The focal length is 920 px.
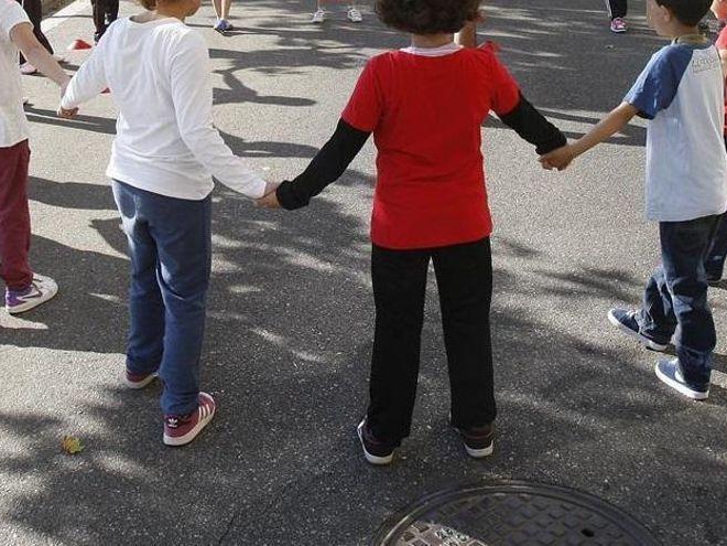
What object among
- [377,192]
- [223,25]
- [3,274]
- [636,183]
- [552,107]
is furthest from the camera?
[223,25]

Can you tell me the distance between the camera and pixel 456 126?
2.89 metres

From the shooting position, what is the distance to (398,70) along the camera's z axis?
2805 millimetres

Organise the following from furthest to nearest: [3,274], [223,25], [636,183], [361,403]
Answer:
[223,25], [636,183], [3,274], [361,403]

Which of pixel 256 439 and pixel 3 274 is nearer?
pixel 256 439

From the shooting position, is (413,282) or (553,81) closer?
(413,282)

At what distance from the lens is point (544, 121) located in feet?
10.2

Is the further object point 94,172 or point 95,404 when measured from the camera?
point 94,172

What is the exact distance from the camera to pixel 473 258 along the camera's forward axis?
307cm

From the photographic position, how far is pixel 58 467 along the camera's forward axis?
334 centimetres

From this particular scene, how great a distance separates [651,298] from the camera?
405 cm

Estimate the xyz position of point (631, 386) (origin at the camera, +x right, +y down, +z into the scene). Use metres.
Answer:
(1.11, 0.47, 3.82)

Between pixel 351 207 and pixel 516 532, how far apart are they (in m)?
2.96

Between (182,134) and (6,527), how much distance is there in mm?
1426

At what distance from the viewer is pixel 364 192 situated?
5853mm

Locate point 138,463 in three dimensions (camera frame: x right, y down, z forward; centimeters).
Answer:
(-82, 70, 334)

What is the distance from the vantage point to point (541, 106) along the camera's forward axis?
24.9 ft

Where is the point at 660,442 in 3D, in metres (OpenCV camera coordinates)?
(1.11, 0.64, 3.46)

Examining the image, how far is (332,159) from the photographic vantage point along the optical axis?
2.94 metres

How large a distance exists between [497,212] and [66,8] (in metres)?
7.84

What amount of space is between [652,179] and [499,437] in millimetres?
1164

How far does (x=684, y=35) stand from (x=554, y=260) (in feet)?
5.79

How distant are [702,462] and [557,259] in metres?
1.80
